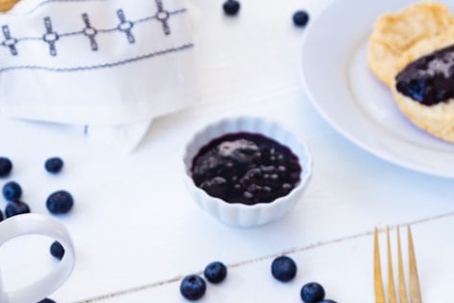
In reality, the fluted white bowl is 7.1cm wide.
Measured from the camera, the fluted white bowl is 76.2cm away.
